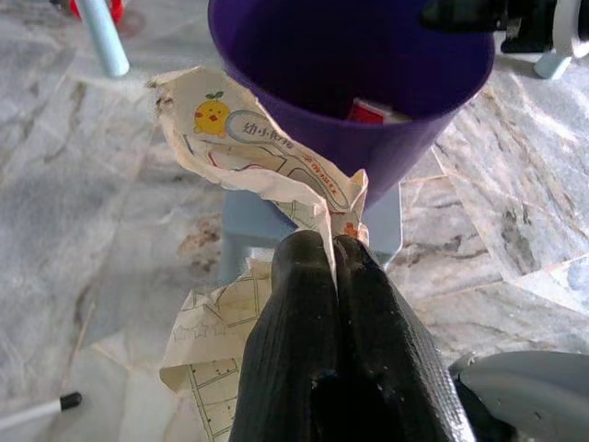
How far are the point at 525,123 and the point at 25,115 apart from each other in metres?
1.48

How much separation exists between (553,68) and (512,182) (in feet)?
1.60

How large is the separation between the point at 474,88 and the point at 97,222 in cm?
86.2

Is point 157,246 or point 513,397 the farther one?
point 157,246

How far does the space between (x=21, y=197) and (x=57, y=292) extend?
0.28m

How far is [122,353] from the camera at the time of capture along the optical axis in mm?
782

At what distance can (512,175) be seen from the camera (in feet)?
3.58

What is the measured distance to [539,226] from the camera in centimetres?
102.3

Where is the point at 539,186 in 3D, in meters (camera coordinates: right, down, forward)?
(0.711, -0.100, 1.082)

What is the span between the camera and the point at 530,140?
1.16m

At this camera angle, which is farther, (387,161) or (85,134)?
(85,134)

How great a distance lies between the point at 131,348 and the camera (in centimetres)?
78.6

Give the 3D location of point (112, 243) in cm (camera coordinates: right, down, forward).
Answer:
(-43.3, 5.4, 88.4)

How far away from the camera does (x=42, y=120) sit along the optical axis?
102.1 cm

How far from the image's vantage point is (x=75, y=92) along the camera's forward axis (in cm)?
107.0

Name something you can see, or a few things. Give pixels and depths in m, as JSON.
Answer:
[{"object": "crumpled printed paper wrapper", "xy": [266, 156], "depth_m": 0.117}]

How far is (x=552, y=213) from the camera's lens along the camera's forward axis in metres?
1.05

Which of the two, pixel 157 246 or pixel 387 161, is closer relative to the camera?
pixel 387 161
